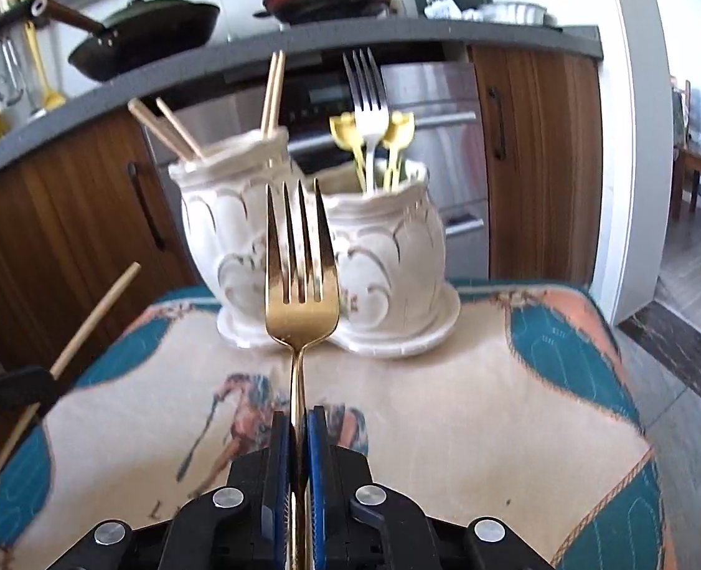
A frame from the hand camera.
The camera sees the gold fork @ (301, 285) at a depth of 15 centimetres.
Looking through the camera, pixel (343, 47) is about 53 centimetres away.
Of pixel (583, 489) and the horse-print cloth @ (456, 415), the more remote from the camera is the horse-print cloth @ (456, 415).
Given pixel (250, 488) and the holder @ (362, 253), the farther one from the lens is the holder @ (362, 253).
